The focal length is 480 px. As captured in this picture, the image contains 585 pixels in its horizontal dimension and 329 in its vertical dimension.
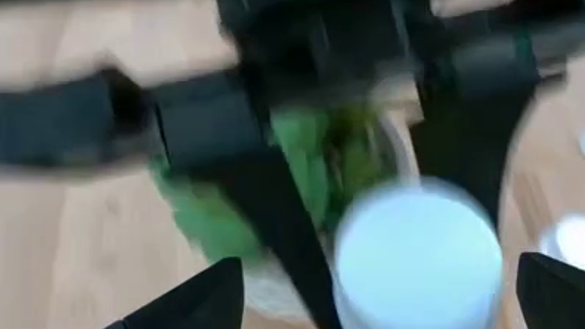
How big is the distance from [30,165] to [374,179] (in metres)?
0.174

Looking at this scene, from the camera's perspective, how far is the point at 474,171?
131 mm

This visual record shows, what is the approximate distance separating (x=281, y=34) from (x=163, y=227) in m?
0.304

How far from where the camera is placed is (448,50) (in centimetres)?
12.8

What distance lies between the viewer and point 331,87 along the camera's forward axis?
0.429ft

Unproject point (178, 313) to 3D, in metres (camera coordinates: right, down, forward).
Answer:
(-0.018, 0.024, 0.078)

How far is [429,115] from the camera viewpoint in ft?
0.475

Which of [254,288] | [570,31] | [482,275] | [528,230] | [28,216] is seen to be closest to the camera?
[482,275]

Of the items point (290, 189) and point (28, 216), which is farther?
point (28, 216)

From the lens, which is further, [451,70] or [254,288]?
[254,288]

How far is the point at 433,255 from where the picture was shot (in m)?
0.098

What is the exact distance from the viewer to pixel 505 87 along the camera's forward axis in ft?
0.397

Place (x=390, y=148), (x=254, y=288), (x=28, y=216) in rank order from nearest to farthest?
(x=390, y=148)
(x=254, y=288)
(x=28, y=216)

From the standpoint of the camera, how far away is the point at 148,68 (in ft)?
1.603

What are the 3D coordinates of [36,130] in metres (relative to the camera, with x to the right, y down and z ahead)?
(-0.057, -0.007, 0.111)

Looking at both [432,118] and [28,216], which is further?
[28,216]

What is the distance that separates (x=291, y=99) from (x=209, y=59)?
376 mm

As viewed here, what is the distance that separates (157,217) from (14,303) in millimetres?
120

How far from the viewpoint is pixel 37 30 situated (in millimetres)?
527

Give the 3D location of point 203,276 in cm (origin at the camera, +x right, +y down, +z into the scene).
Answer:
(-1.7, 2.2, 9.5)

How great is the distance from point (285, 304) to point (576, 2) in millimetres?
252

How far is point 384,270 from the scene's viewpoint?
0.098 m

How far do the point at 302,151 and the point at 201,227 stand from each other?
6.1 cm
